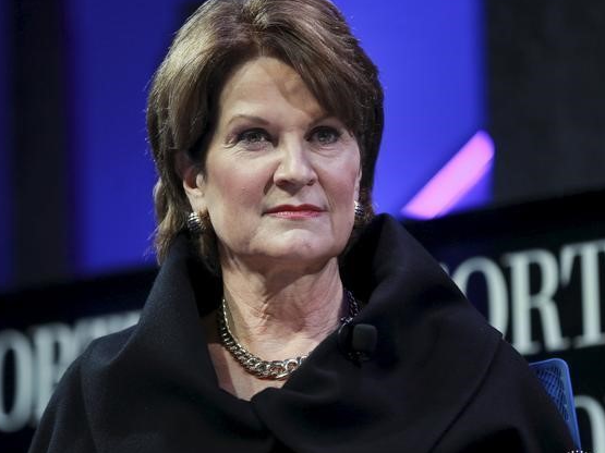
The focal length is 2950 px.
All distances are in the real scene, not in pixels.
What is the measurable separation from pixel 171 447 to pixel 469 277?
2024 mm

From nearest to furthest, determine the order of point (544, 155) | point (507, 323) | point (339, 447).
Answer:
point (339, 447) < point (507, 323) < point (544, 155)

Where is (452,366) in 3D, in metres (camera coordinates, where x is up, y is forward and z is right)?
(-0.20, 4.15, 0.21)

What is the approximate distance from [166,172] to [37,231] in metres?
4.46

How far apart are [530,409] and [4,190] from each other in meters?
5.42

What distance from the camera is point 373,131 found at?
456 cm

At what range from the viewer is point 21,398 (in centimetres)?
735

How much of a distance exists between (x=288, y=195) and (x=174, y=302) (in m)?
0.33

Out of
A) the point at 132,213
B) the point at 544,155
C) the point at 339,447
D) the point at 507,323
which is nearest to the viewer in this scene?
the point at 339,447

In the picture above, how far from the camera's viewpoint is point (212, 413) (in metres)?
4.16

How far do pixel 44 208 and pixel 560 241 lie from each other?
3568 millimetres

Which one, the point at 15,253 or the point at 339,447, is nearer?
the point at 339,447

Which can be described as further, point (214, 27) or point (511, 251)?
point (511, 251)

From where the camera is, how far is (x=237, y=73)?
4.39 meters

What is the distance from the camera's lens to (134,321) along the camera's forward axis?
702 centimetres

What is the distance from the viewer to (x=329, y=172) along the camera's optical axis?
4.29 metres

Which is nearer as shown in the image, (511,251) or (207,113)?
(207,113)

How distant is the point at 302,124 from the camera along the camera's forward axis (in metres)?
4.28

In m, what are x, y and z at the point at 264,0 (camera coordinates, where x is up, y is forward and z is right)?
(0.34, 4.47, -0.06)

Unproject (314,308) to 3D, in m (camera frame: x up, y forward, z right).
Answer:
(-0.12, 4.46, 0.02)

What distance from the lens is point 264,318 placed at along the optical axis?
4.50 metres

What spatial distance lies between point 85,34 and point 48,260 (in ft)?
2.36

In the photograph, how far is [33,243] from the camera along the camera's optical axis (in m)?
9.12
